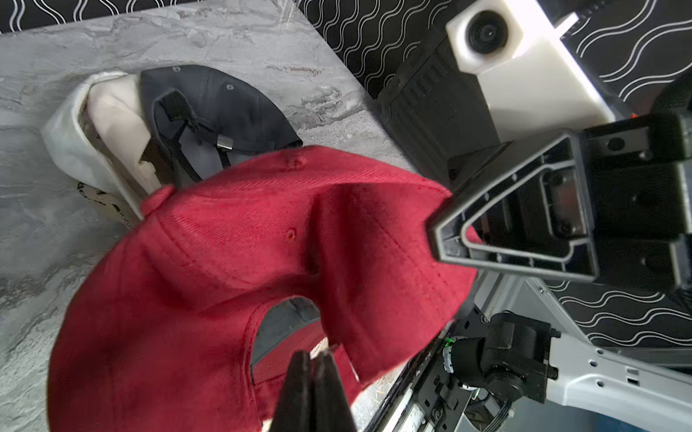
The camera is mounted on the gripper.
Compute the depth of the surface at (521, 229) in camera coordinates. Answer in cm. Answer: Maybe 16.1 centimetres.
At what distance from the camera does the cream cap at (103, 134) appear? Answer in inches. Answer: It's 10.0 inches away.
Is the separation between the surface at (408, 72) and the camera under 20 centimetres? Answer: no
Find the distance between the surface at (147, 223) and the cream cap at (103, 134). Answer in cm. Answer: The distance is about 22.4 centimetres.
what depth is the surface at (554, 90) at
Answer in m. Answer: 0.169 metres or so.
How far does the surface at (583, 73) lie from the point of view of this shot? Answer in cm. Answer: Around 16.3 centimetres.
